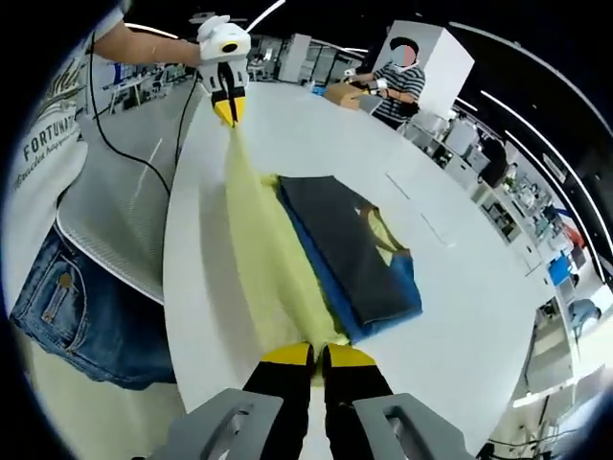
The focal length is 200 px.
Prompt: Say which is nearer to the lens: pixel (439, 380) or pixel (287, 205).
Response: Pixel (439, 380)

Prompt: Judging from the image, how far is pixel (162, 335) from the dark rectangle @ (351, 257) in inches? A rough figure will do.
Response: Approx. 14 inches

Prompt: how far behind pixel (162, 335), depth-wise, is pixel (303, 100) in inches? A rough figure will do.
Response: Approx. 28 inches

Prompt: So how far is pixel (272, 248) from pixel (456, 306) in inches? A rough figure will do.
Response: Approx. 15 inches

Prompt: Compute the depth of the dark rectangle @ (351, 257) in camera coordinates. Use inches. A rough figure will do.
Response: Approx. 12 inches

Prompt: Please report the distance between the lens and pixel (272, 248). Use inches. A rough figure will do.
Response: Approx. 6 inches

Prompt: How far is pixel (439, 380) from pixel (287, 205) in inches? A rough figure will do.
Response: Approx. 15 inches

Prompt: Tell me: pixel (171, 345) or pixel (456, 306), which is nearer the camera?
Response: Pixel (171, 345)

